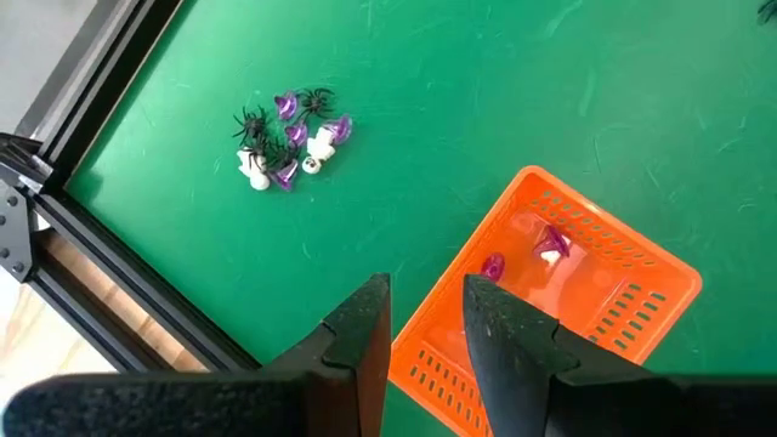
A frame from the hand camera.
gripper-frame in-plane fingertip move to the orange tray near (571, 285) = right 11.2 cm; down 7.7 cm
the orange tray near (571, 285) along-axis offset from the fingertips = 14.1 cm
